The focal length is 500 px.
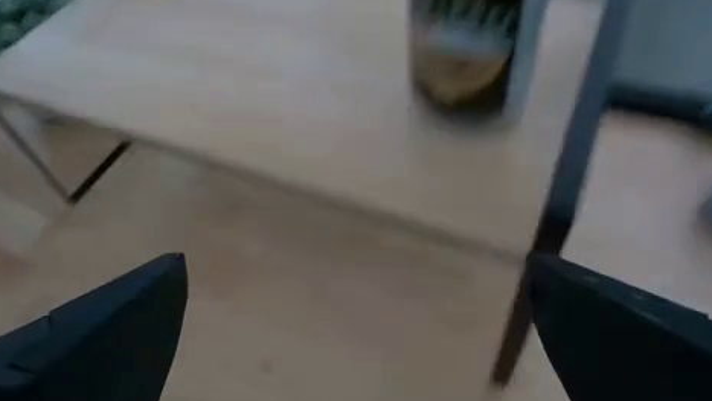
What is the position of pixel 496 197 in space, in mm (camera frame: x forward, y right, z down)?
(232, 63, -2)

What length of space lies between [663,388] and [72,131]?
0.574 meters

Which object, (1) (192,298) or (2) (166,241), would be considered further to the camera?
(2) (166,241)

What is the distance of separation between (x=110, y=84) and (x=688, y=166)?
1.448ft

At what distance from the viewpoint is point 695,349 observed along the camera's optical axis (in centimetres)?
6.9

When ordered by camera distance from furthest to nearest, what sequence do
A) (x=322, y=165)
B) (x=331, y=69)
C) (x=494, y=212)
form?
(x=331, y=69) → (x=322, y=165) → (x=494, y=212)

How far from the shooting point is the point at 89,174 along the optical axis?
0.472 meters

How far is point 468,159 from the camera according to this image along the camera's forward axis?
24.8cm

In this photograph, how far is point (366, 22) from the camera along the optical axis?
0.330 meters

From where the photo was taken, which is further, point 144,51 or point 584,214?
point 584,214

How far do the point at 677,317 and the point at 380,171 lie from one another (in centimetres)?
17.8

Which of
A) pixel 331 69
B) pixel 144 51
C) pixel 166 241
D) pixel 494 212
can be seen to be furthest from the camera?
pixel 166 241

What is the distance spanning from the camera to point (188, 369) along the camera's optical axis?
34.5 centimetres

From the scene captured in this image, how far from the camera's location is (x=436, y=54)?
22.6cm

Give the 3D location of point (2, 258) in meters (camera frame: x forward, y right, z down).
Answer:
(0.417, -0.316, 0.052)

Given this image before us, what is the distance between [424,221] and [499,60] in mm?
78

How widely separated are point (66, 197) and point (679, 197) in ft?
1.725

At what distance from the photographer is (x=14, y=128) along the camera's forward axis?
0.523m

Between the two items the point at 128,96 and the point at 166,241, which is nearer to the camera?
the point at 128,96

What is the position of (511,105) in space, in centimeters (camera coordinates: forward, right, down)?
(24.9, 7.5, -4.6)

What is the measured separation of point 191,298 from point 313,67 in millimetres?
202

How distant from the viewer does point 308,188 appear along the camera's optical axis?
0.810ft

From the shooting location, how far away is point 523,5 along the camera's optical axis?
20.4 centimetres
